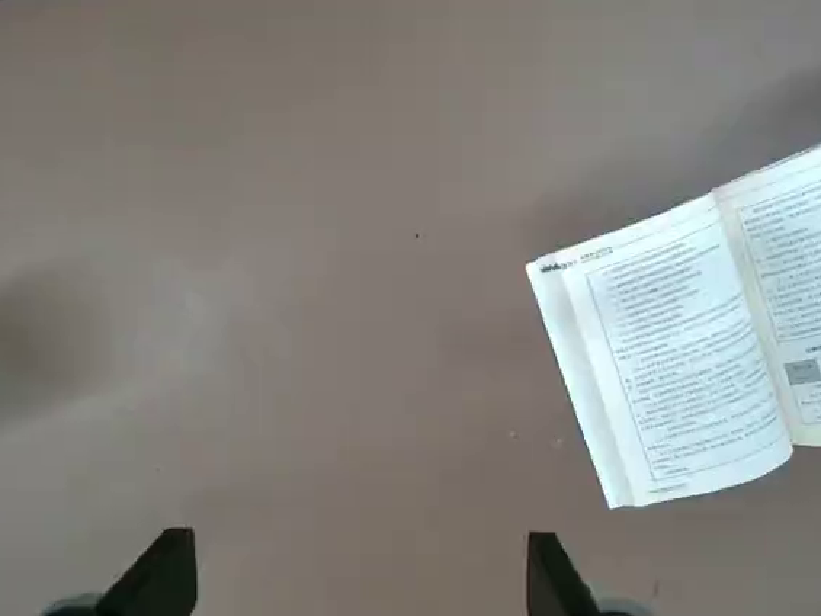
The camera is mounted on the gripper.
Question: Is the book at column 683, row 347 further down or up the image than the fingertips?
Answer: up

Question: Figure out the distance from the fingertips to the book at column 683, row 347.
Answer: 38.9 centimeters

